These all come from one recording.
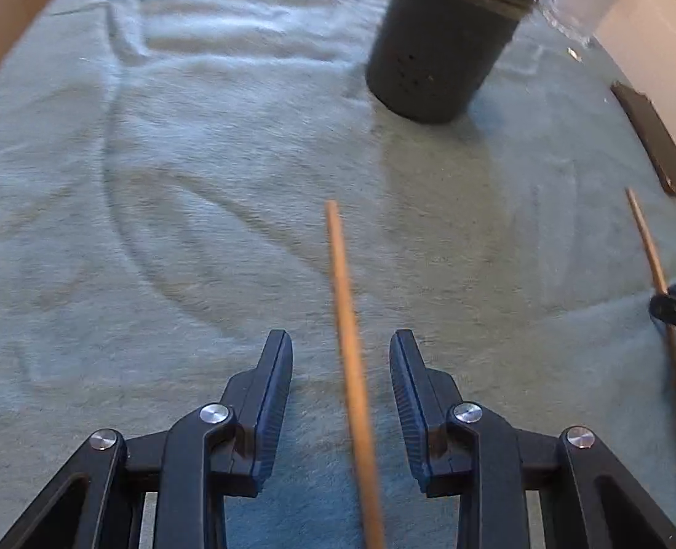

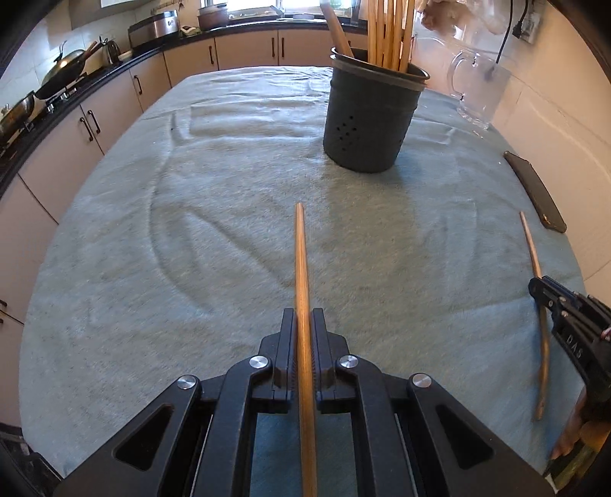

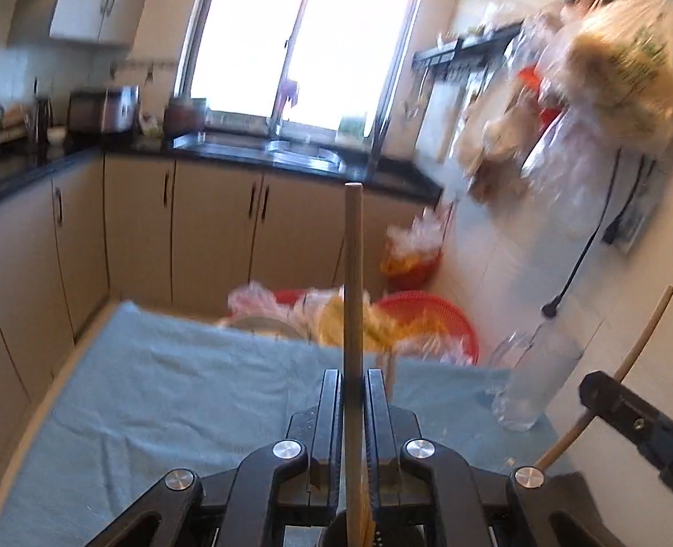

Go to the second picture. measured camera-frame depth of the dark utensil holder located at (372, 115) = 15.0 centimeters.
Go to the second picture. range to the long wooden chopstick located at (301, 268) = 14.3 centimeters.
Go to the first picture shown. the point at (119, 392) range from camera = 13.2 centimeters.
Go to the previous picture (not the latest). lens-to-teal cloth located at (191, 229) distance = 16.0 centimeters.
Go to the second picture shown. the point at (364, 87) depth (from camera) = 13.1 centimeters.
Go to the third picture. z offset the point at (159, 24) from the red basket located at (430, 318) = 42.5 centimeters.
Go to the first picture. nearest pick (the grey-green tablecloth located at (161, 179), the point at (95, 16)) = The grey-green tablecloth located at (161, 179).
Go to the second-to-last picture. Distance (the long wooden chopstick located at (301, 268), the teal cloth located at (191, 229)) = 8.8 centimeters.
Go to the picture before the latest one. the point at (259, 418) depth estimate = 10.1 centimeters.
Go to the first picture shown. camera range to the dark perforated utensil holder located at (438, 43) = 16.7 centimeters.
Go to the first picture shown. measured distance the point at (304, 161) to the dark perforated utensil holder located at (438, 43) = 9.7 centimeters.
